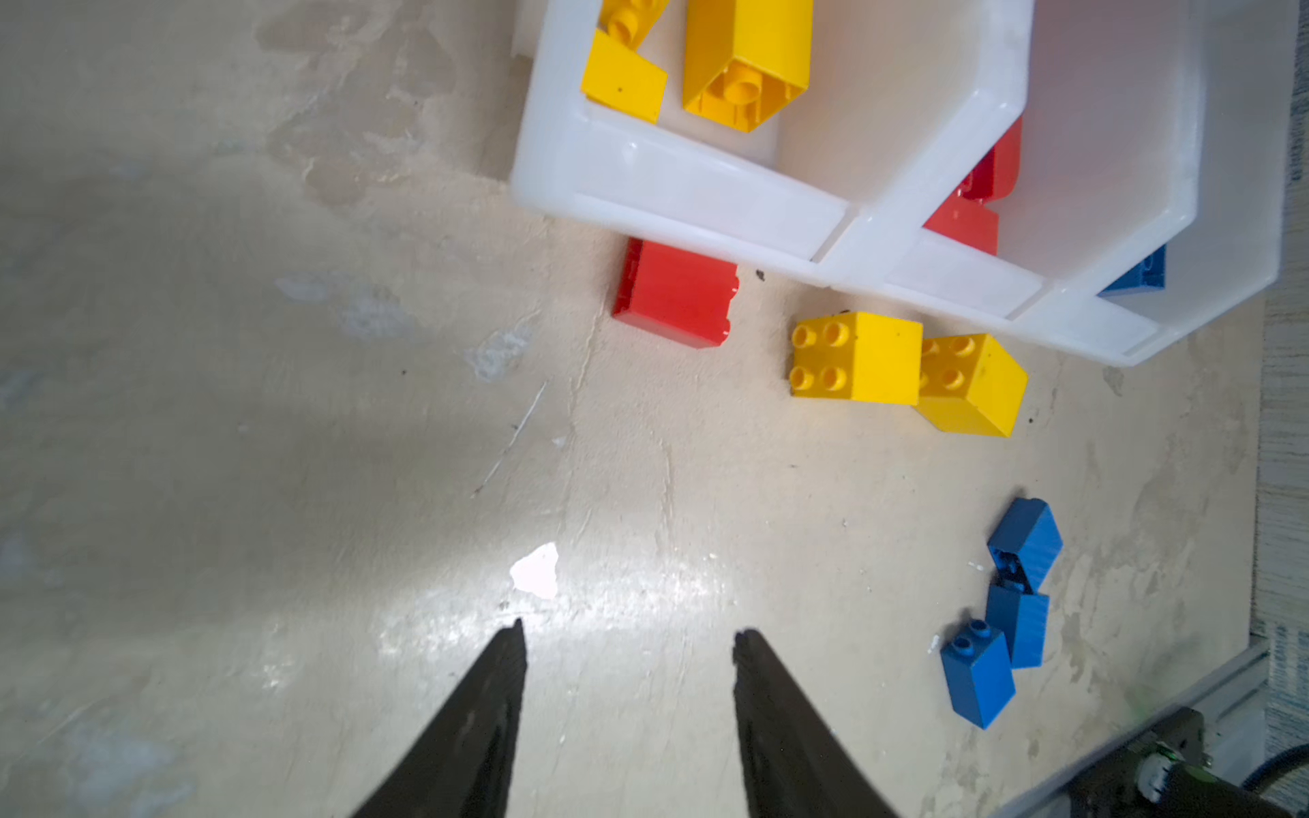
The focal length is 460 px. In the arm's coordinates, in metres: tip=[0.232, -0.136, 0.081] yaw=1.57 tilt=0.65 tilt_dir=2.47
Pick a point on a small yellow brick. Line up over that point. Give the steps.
Small yellow brick: at (624, 80)
Spot straight below the gripper: (555, 563)
Error right in the image ~ 0.016 m
Error up in the image ~ 0.145 m
Image right, in the arm's axes = (cos(yaw), sin(yaw)) = (cos(1.57), sin(1.57)) = (0.001, 1.000)
Image up, in the arm's axes = (-sin(yaw), cos(yaw)) = (-1.000, 0.001)
Move = error right * image right + error up * image up = 0.016 * (0.001, 1.000) + 0.145 * (-1.000, 0.001) = (-0.145, 0.016) m
Goal = tip + move = (0.232, -0.136) + (-0.145, 0.016) = (0.087, -0.120) m
Distance to move = sqrt((-0.145)**2 + 0.016**2) = 0.146 m
Lined up to begin with (within 0.02 m)? 0.146 >= 0.02, so no
